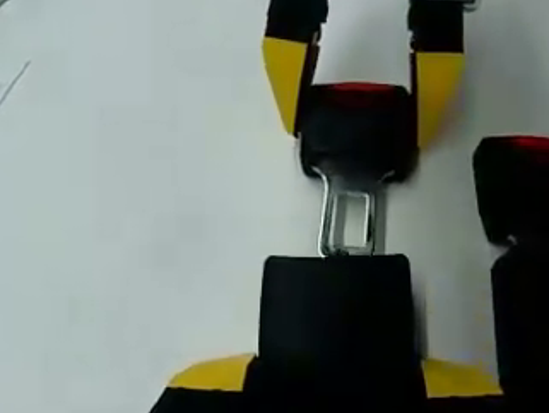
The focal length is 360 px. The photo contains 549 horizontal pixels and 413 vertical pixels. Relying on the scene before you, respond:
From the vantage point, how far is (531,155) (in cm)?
12.2

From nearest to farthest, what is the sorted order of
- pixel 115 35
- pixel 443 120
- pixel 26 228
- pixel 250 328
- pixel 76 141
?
pixel 250 328 → pixel 443 120 → pixel 26 228 → pixel 76 141 → pixel 115 35

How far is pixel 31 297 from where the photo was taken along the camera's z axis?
0.18 metres

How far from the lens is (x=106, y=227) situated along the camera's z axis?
190 millimetres

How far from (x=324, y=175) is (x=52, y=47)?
36.9 centimetres

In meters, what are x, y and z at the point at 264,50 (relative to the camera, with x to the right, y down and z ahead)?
(-0.007, -0.074, 0.162)

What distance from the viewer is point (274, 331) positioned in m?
0.11

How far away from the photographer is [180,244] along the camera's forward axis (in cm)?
17.5

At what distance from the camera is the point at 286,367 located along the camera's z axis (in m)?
0.11

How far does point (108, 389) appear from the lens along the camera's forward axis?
146mm

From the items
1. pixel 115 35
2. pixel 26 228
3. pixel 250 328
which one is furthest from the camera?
pixel 115 35

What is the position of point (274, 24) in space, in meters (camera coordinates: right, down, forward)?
(-0.002, -0.085, 0.155)

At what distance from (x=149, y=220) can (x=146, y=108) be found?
0.09 metres

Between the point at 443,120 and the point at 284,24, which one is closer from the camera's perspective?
the point at 284,24

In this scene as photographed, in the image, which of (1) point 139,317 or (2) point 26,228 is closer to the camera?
(1) point 139,317

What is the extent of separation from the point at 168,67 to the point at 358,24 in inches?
5.62

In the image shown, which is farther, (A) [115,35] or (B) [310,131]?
(A) [115,35]

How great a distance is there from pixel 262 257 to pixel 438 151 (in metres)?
0.10

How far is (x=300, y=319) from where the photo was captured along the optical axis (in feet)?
0.37

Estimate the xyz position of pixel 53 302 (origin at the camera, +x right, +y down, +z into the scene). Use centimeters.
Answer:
(-12.7, 5.5, 17.4)

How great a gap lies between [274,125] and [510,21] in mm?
204

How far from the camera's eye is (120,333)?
0.16m

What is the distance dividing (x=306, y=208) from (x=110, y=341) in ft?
0.39
